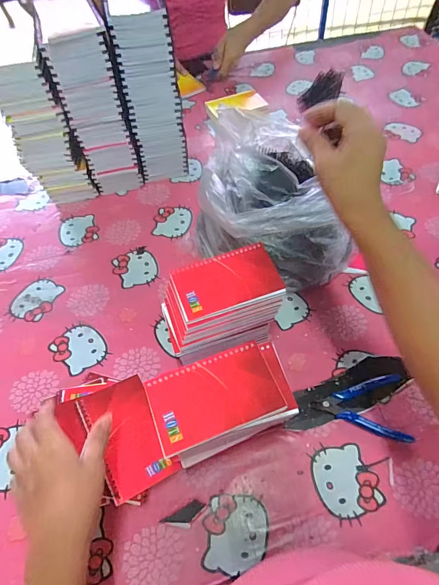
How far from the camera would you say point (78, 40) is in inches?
20.70

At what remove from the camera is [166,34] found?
0.567m

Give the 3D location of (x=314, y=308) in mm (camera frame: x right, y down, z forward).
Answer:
(151, 26, 575)

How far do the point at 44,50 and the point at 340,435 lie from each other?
26.27 inches

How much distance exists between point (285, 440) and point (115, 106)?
58.5cm

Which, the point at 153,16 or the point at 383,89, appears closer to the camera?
the point at 153,16

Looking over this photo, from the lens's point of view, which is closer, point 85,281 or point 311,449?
point 311,449

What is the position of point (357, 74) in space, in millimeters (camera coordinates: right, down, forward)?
(367, -582, 982)

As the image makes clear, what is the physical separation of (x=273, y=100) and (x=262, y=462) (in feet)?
2.790

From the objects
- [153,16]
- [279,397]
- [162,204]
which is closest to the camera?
[279,397]

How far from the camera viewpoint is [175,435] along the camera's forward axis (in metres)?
0.359

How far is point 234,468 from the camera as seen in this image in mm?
449

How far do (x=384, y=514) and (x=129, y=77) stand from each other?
0.719m

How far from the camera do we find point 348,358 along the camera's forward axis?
1.710 feet

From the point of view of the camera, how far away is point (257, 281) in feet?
1.532

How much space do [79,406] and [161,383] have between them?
5.22 inches

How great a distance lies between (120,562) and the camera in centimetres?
39.8

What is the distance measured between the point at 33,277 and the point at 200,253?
29.7cm

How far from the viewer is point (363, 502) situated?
41.7 centimetres

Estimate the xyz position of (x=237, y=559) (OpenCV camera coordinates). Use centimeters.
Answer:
(2.0, 29.5, 39.3)

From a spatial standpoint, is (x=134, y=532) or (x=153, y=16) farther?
(x=153, y=16)

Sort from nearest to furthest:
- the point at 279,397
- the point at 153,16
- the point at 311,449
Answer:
1. the point at 279,397
2. the point at 311,449
3. the point at 153,16

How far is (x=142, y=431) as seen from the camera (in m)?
0.433
